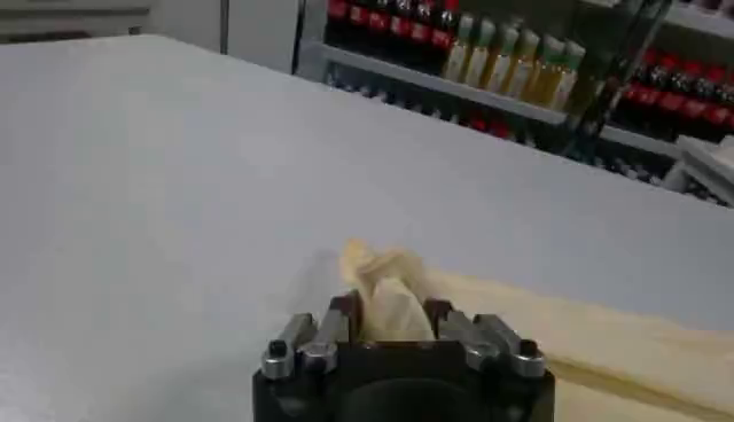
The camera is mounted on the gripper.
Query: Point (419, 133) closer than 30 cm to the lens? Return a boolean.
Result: false
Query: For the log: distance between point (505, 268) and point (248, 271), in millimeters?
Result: about 176 mm
